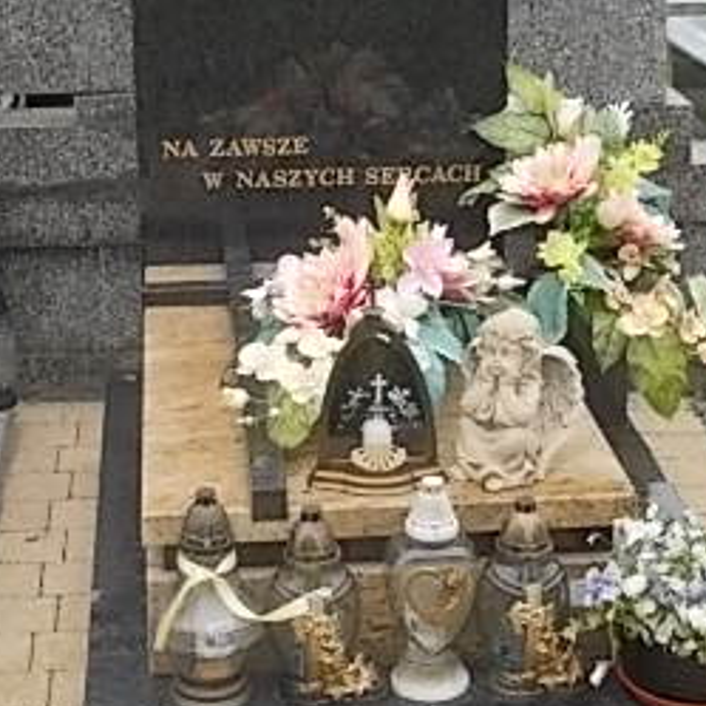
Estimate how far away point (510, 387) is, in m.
2.622
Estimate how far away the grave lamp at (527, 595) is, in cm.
253.8
